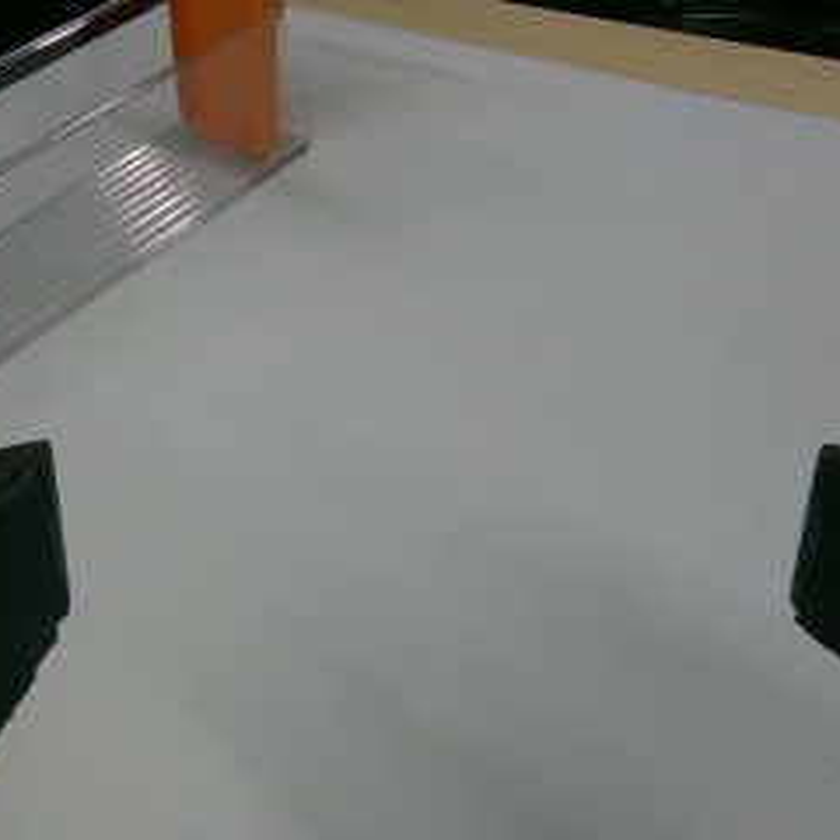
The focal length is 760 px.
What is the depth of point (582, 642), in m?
0.210
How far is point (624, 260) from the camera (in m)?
0.306
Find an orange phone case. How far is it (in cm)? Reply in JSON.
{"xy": [222, 71], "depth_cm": 35.6}
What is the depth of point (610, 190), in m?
0.336
